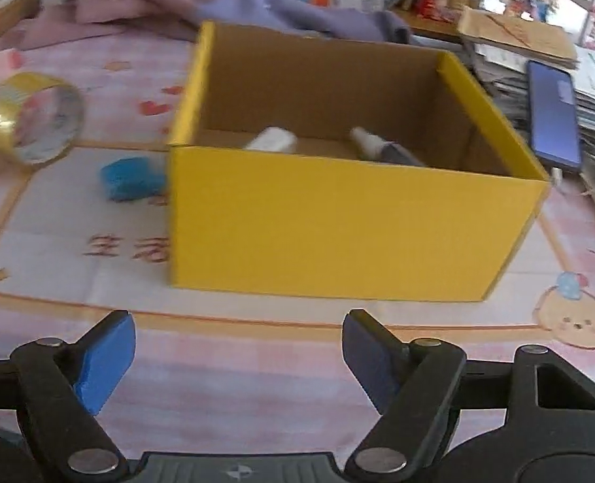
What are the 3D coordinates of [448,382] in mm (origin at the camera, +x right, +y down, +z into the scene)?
(26, 24, 79)

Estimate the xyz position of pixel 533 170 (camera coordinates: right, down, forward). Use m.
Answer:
(0.163, -0.045, 0.306)

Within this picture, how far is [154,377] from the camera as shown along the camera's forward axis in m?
0.305

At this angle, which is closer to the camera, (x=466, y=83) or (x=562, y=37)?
(x=466, y=83)

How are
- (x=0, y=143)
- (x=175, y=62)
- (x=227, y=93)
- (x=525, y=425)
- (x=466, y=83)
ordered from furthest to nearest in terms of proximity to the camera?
(x=175, y=62) > (x=227, y=93) > (x=466, y=83) > (x=0, y=143) > (x=525, y=425)

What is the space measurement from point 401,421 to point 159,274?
11.77 inches

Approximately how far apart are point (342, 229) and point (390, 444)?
0.243 m

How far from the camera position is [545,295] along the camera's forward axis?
1.289ft

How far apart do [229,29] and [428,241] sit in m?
0.264

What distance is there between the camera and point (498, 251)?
332 mm

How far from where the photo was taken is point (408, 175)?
27.8cm

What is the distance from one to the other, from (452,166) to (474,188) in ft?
0.496

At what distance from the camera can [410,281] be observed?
345mm

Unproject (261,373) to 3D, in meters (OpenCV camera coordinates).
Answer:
(-0.022, 0.084, 0.304)

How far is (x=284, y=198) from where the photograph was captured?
0.284 metres

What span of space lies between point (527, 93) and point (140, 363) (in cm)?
56.3

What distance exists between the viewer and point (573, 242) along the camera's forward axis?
455 mm

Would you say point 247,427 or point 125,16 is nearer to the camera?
point 247,427

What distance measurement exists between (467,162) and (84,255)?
323mm

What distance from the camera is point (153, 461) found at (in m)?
0.057

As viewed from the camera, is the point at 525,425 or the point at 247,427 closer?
the point at 525,425

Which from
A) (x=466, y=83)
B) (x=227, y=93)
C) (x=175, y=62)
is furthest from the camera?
(x=175, y=62)

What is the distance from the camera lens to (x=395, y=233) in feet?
1.018
